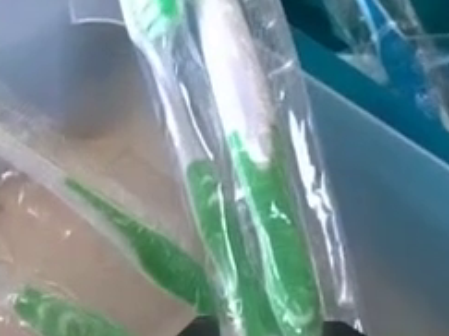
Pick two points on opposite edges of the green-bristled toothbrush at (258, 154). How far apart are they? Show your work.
Physical size: about 1.4 cm
Opposite edges: (232, 162), (285, 148)
Size in the image = sqrt((285 - 232)^2 + (162 - 148)^2) = 55 px
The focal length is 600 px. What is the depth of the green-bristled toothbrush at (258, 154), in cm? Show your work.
Depth = focal length * physical size / size in the image = 600 * 1.4 / 55 = 15.3 cm
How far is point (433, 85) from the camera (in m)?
0.208
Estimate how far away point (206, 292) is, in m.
0.152
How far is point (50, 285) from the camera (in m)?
0.141
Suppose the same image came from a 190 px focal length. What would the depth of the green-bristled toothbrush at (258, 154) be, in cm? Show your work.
Depth = focal length * physical size / size in the image = 190 * 1.4 / 55 = 4.8 cm
